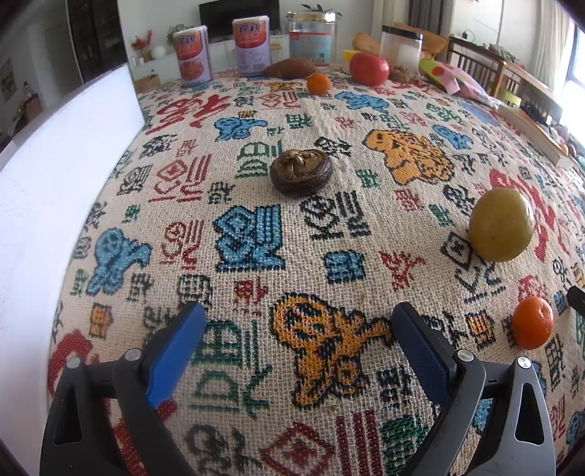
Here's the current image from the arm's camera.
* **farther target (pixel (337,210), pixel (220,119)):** Pixel (220,119)
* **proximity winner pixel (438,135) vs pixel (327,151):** Pixel (327,151)
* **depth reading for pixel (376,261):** 13 cm
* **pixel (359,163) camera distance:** 18 cm
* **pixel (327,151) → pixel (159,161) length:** 16 cm
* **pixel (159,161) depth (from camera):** 20 cm
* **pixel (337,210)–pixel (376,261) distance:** 4 cm
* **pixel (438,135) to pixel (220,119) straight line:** 26 cm
